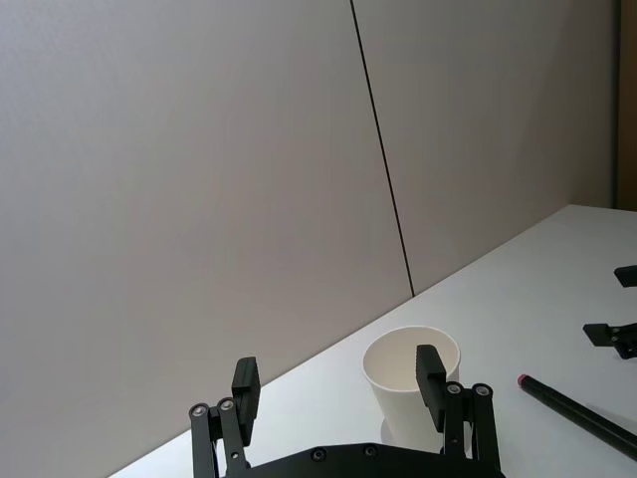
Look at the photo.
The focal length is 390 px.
For the point at (255, 231) and the cup located at (410, 393), whose distance to the camera is larger?
Answer:
The point at (255, 231).
Could you tell me how far apart the point at (452, 200) and the cup located at (410, 393) really are (centimeters)?
Answer:
Approximately 40.5 centimeters.
Compared with the point at (231, 191), is the point at (452, 200) farther from the camera? Yes or no?
Answer:
Yes.
How much distance separates the camera from the point at (494, 295) (centimeters)?
Answer:
Approximately 58.9 centimeters.
